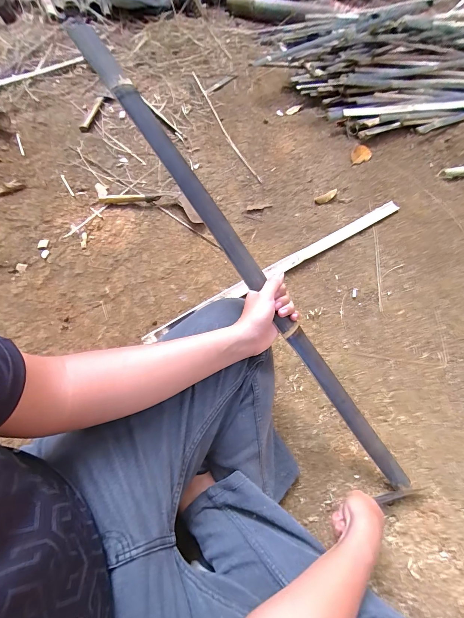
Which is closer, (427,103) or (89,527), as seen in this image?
(89,527)

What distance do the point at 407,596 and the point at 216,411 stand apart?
0.472 m

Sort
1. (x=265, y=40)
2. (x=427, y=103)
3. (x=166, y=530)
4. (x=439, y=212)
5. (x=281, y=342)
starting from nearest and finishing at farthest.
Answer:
(x=166, y=530) → (x=281, y=342) → (x=439, y=212) → (x=427, y=103) → (x=265, y=40)

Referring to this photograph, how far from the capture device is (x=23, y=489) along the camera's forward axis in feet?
0.849

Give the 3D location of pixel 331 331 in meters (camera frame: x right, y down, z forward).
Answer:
(0.259, 0.064, 0.730)

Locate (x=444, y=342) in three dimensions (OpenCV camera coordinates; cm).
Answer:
(53.3, 8.8, 69.0)

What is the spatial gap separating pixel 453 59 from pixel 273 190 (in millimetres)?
1086

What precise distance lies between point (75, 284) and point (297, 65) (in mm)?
1319

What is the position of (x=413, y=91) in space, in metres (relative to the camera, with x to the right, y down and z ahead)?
(0.717, -0.846, 1.172)

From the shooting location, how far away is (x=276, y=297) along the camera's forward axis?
45.0cm

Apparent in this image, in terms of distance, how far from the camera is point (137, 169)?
3.694 feet

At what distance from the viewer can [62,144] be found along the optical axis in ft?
4.181

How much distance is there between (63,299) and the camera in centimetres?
83.6

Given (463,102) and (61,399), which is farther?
(463,102)

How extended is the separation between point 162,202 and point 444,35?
151.2 cm

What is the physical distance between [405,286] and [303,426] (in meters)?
0.490

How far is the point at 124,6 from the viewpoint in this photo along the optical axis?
5.898 feet

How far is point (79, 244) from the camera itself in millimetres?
948

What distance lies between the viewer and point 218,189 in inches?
40.61

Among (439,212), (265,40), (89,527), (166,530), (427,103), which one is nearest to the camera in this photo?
(89,527)

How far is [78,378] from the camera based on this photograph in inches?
13.48

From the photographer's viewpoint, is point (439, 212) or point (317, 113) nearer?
point (439, 212)

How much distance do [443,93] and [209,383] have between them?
5.003 ft
